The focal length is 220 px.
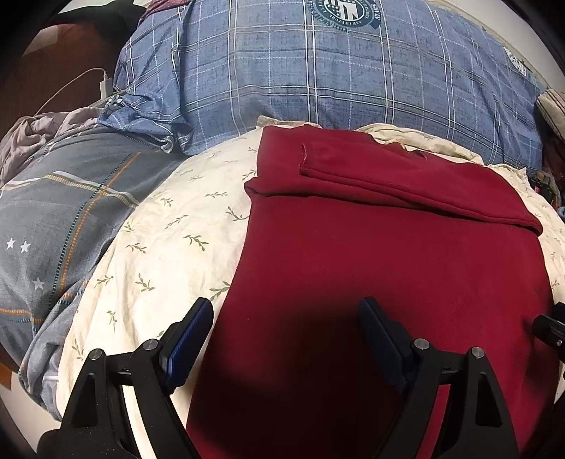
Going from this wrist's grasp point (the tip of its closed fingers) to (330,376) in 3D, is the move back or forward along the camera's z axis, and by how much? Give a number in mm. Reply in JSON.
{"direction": "back", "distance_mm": 24}

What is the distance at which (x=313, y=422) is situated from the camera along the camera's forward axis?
8.8 cm

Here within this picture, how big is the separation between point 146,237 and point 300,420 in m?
0.226

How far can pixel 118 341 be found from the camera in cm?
12.4

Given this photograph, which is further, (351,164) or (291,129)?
(291,129)

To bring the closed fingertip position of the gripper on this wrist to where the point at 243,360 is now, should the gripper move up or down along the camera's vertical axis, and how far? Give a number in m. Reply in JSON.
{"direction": "down", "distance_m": 0.036}

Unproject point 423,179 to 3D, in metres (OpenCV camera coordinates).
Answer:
(0.167, -0.077, 0.217)

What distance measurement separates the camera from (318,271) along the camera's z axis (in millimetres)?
159

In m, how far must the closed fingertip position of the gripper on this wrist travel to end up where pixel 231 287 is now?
0.045

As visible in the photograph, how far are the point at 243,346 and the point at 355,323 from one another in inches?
2.85

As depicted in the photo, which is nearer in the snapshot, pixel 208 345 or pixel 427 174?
pixel 208 345

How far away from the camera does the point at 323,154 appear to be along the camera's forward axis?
246 mm

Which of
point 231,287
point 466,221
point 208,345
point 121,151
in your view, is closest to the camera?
point 208,345

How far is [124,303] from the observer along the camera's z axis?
0.148m

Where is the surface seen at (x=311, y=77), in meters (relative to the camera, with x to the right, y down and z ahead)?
(0.053, -0.340, 0.348)

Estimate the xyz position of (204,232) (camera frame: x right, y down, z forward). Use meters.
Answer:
(-0.078, -0.010, 0.198)

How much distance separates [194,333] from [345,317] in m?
0.093

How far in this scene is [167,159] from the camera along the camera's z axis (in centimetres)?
38.7

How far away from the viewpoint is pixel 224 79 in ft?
1.171

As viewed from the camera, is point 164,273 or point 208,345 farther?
point 164,273

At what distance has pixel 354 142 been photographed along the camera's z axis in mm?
301

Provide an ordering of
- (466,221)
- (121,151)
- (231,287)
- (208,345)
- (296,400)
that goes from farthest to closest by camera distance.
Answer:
(121,151)
(466,221)
(231,287)
(208,345)
(296,400)

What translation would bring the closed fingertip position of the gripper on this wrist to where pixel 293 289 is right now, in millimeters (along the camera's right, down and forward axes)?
(6, -2, 19)

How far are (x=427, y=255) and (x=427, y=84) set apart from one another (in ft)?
1.419

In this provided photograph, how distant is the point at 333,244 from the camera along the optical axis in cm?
17.6

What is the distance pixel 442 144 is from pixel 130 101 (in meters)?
0.727

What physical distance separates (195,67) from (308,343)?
0.564 m
